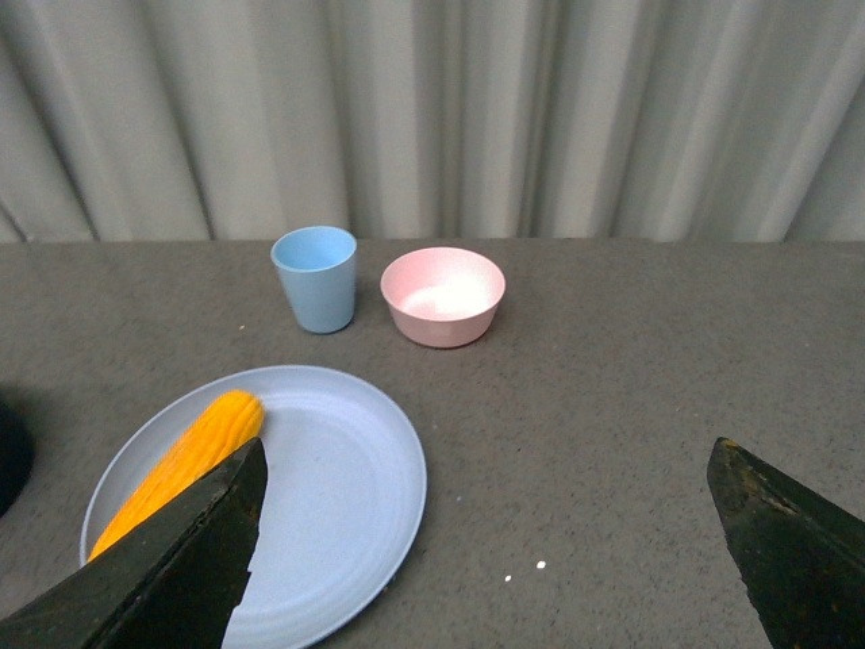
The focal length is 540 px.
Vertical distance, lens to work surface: 0.341 meters
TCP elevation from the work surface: 0.260 meters
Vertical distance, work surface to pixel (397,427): 0.024 meters
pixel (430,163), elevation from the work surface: 0.086 meters
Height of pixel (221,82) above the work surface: 0.183 meters
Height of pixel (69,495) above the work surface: 0.000 meters
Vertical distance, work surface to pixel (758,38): 0.220 meters
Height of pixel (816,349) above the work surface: 0.000 meters
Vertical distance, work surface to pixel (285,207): 0.044 meters
